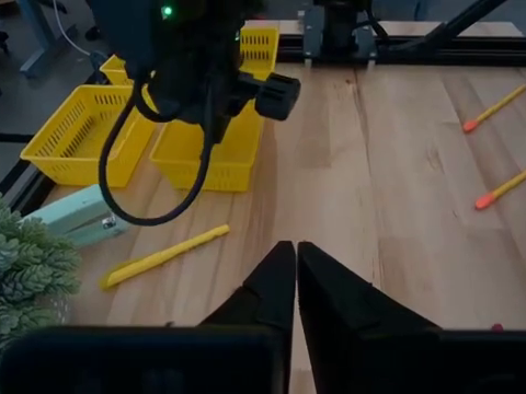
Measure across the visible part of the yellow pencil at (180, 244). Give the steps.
Actual size ≈ 13.5 cm
Edges: (99, 283), (226, 224)
Size in pixels = sqrt((226 - 99)^2 + (283 - 224)^2) = 140 px
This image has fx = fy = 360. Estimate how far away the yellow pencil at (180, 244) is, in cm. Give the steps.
Depth = focal length * actual size / size in pixels = 360 * 13.5 / 140 = 34.7 cm
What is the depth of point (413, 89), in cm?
55.9
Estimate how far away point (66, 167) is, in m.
0.396
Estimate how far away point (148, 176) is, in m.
0.441
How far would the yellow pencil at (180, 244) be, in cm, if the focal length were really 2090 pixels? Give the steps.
Depth = focal length * actual size / size in pixels = 2090 * 13.5 / 140 = 201.5 cm
